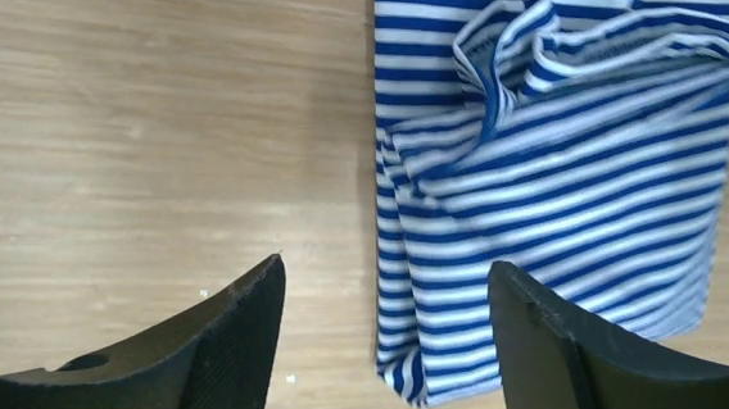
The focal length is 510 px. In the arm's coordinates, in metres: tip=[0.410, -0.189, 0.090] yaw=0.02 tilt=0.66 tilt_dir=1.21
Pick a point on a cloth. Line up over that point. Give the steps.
Cloth: at (564, 51)
Where the gripper would land: (344, 202)
Gap right in the image ≈ 0.084 m
Gap up in the image ≈ 0.063 m
Image right, in the arm's axes = (cos(yaw), sin(yaw)) = (cos(0.02), sin(0.02)) = (1.000, 0.020)
Image up, in the arm's axes = (-sin(yaw), cos(yaw)) = (-0.020, 1.000)
Move = gap right × image right + gap up × image up = 0.084 × (1.000, 0.020) + 0.063 × (-0.020, 1.000) = (0.083, 0.065) m
New position = tip + move = (0.410, -0.189) + (0.083, 0.065) = (0.493, -0.124) m
Length of the move = √(0.083² + 0.065²) = 0.105 m
Lined up before moving (within 0.02 m)? 0.105 ≥ 0.02, so no
